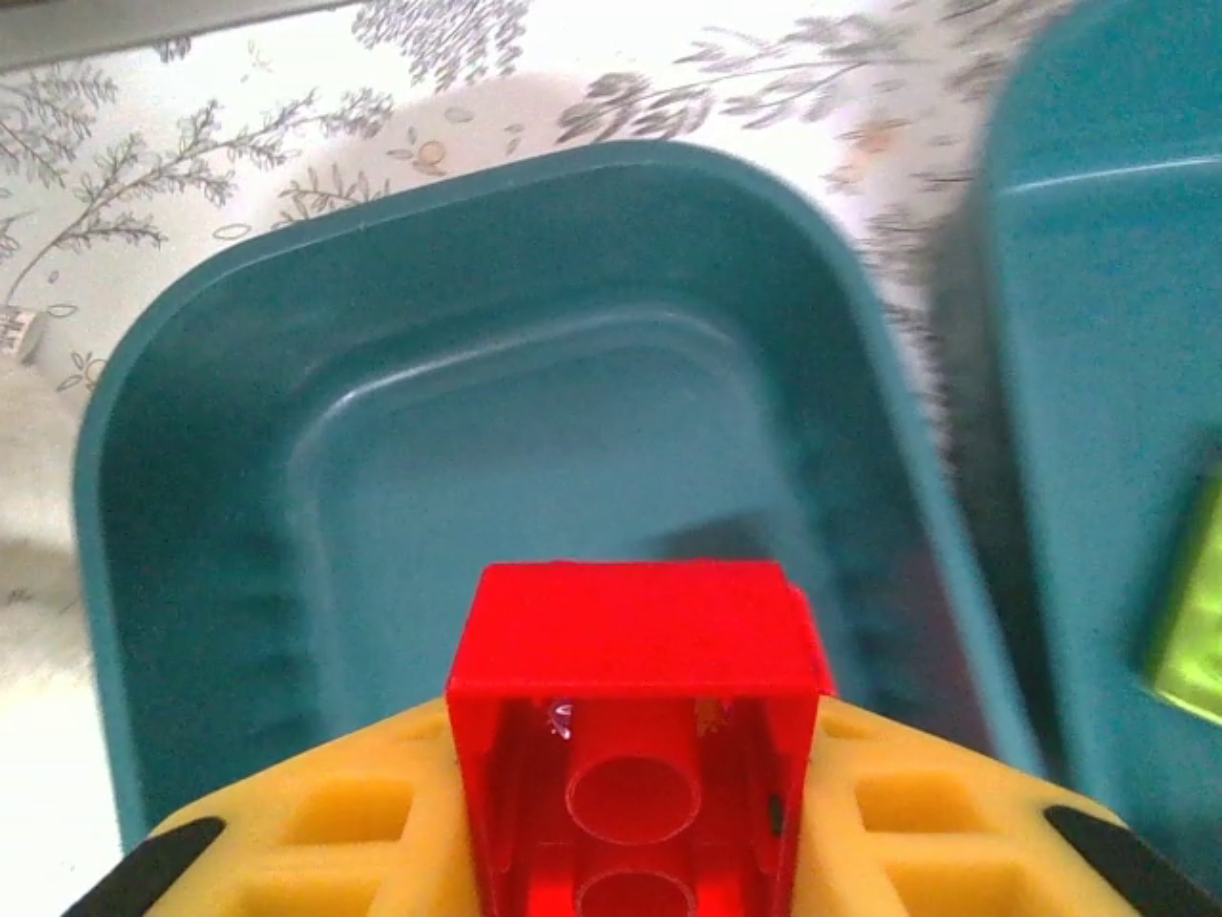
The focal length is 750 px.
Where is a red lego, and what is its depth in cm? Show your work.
Pixel: (604, 673)
Edges: (455, 739), (810, 739)
Span in pixels = 810 − 455 = 355 px
Real span ≈ 3.0 cm
Distance = focal length × real span / span in pixels = 750 × 3.0 / 355 = 6.3 cm
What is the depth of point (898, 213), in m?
0.214
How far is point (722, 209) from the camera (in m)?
0.154
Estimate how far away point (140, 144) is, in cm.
23.2
